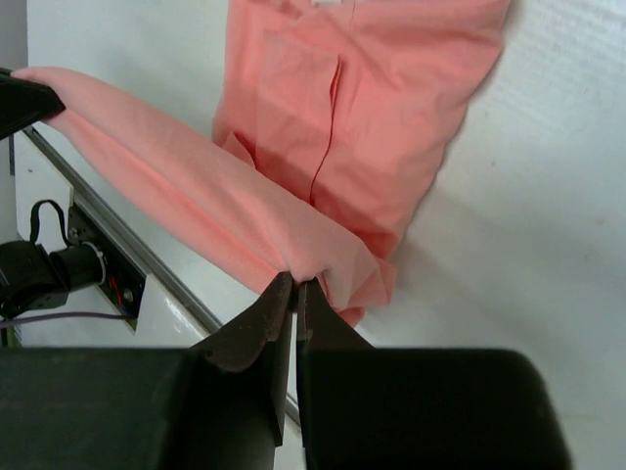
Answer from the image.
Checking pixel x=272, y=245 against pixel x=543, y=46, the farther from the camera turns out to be pixel x=543, y=46.
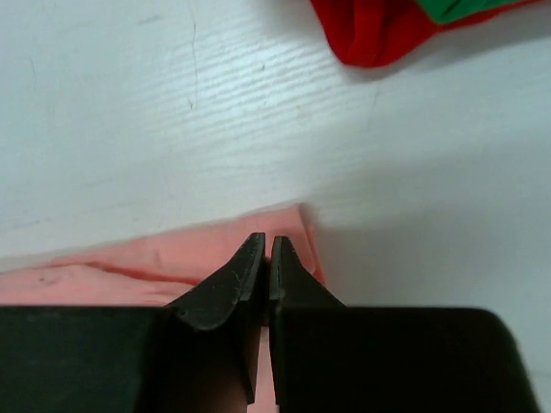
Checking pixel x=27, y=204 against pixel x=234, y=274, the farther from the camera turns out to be pixel x=27, y=204.
